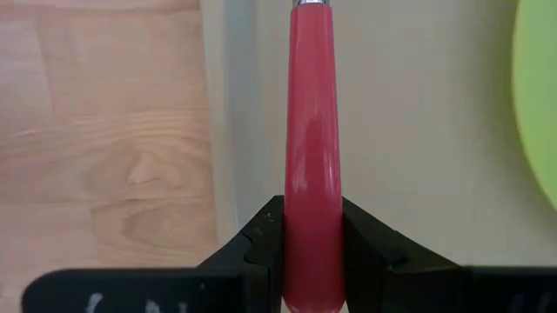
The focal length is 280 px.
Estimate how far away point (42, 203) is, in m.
0.15
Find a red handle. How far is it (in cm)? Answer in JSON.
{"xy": [314, 281], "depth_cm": 7.8}
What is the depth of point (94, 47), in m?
0.13
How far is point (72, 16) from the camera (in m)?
0.13
